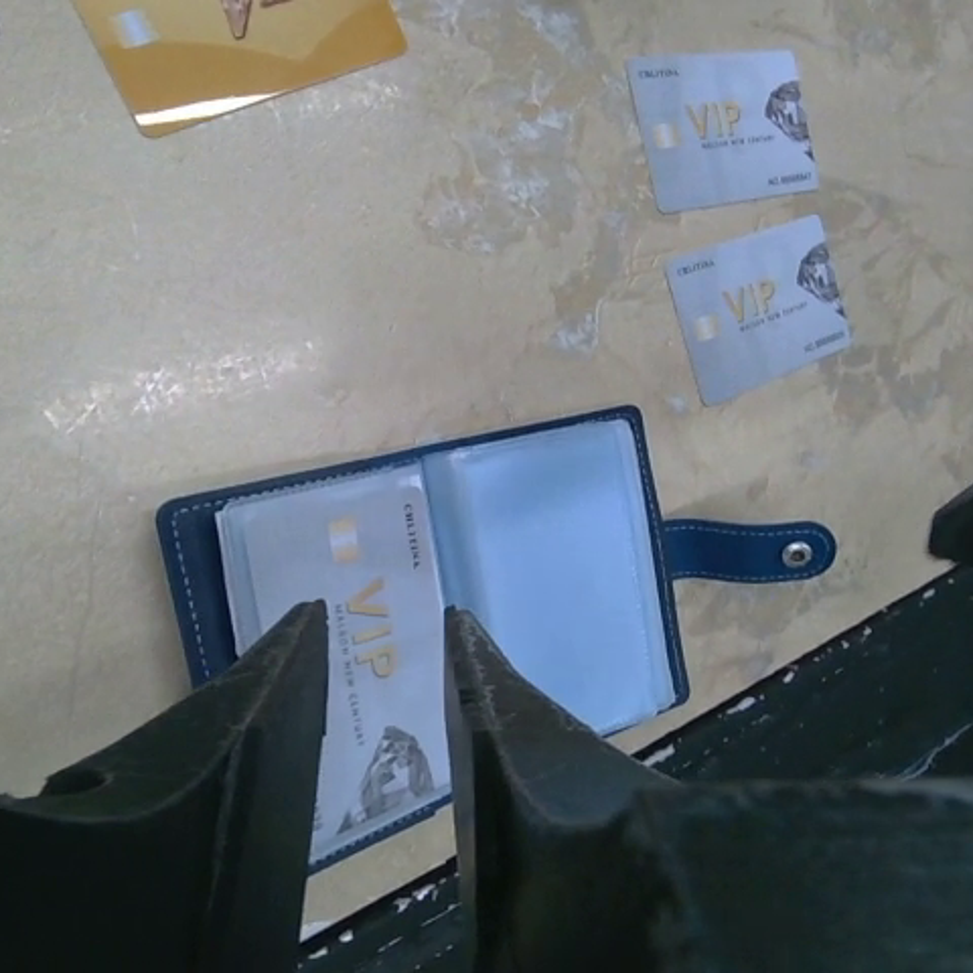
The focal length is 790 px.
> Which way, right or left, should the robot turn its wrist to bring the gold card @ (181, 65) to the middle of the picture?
Left.
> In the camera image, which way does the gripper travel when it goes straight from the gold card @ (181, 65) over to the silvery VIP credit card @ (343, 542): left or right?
Right.
